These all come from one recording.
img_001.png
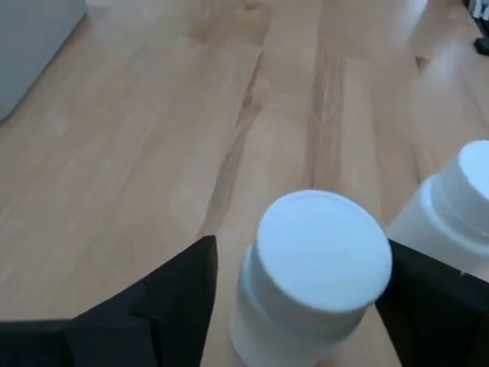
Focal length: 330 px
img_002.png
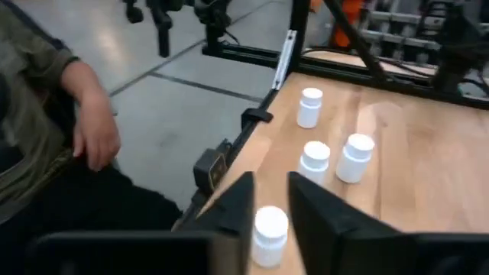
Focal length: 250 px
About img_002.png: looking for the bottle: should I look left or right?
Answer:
right
